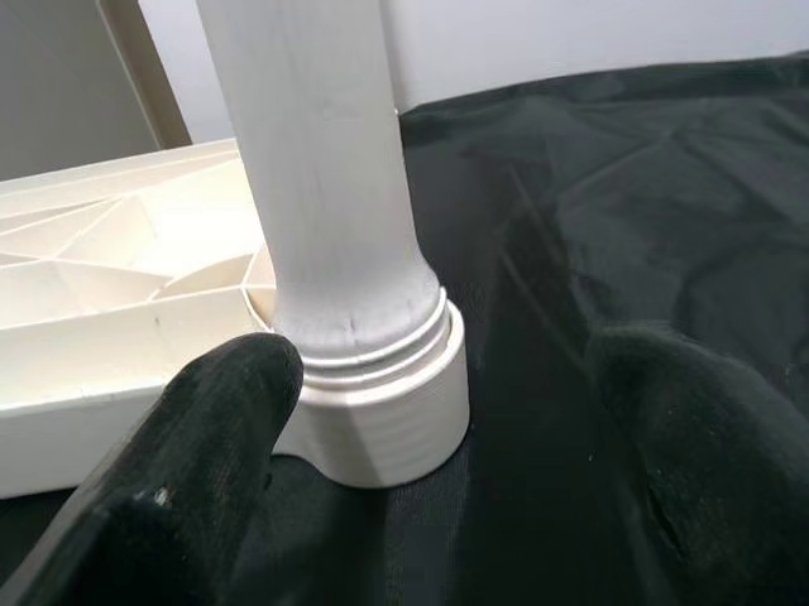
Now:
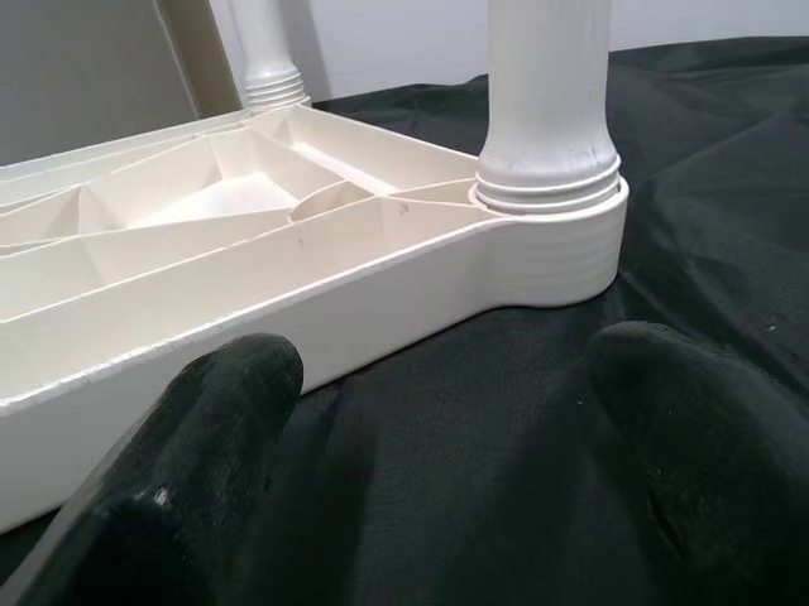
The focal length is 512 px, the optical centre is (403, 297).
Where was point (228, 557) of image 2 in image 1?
on the gripper
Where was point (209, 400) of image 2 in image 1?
on the gripper
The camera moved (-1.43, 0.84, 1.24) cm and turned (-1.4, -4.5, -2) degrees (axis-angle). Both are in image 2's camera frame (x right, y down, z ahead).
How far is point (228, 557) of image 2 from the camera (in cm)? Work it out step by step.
Same point in image 1: it moves with the camera, so can't triangulate
Depth by eye ~ 6.5 cm
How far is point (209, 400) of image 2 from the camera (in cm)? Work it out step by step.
Same point in image 1: it moves with the camera, so can't triangulate
Depth by eye ~ 7.1 cm
